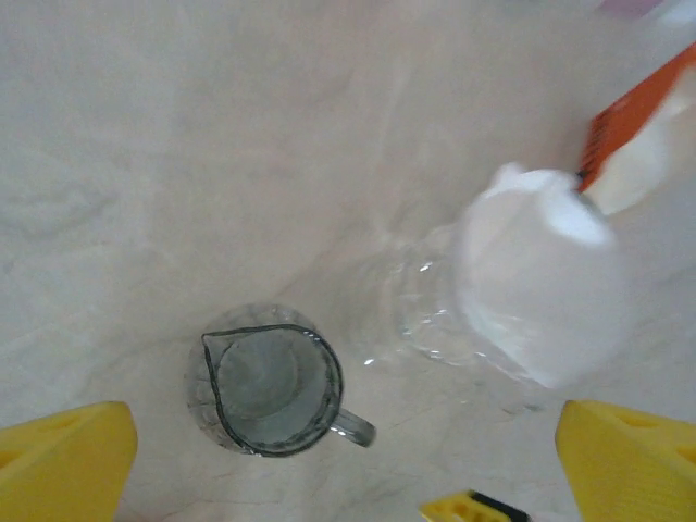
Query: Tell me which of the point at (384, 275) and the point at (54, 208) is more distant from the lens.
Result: The point at (384, 275)
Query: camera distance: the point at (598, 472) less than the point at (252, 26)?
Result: Yes
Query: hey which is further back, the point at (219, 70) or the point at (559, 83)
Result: The point at (559, 83)
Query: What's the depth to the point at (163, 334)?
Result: Roughly 32.1 cm
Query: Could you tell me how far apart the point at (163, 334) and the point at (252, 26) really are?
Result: Roughly 28.3 cm
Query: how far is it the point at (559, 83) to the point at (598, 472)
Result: Roughly 54.6 cm
